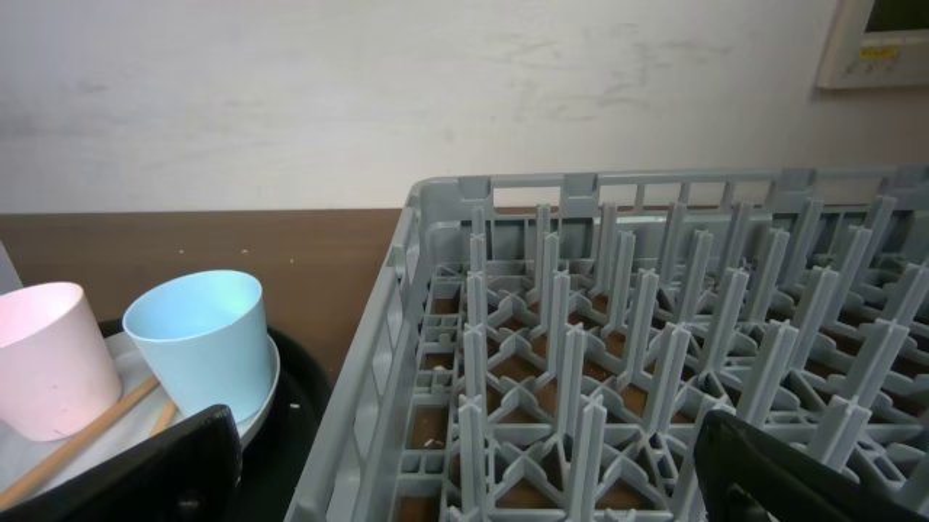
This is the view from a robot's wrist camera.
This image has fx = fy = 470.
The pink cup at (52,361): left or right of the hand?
left
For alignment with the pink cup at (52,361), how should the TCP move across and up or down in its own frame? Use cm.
left: 24, down: 10
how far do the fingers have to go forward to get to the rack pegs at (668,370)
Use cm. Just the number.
14
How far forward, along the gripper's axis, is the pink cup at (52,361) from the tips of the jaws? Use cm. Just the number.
15
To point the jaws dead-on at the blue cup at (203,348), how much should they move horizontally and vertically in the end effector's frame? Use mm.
left: 145, down: 84
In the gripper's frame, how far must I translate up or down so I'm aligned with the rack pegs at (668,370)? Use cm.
down: 9
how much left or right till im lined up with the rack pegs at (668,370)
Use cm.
right: 11
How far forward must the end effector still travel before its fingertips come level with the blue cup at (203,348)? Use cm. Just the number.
15
